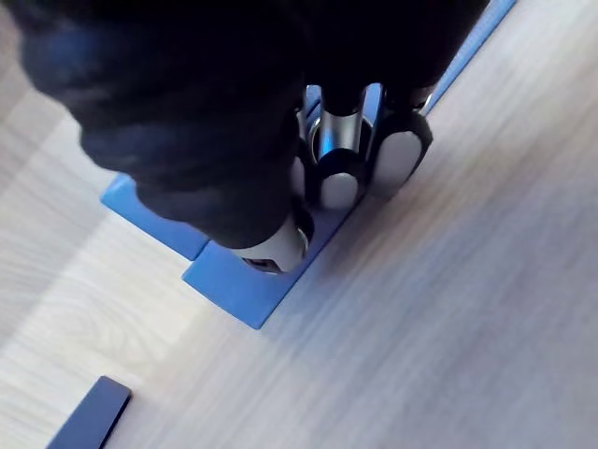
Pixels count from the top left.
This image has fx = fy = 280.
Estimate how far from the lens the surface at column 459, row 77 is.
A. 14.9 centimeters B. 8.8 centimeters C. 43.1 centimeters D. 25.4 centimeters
A
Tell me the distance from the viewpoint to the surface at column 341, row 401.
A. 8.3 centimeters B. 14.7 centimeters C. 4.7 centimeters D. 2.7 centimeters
A
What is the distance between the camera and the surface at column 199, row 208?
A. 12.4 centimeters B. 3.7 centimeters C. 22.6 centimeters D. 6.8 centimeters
D
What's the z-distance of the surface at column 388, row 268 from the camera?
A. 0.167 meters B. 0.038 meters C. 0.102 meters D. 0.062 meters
C
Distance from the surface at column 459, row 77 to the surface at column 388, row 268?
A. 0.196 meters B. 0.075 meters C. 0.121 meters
C
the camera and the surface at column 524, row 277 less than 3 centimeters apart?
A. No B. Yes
A
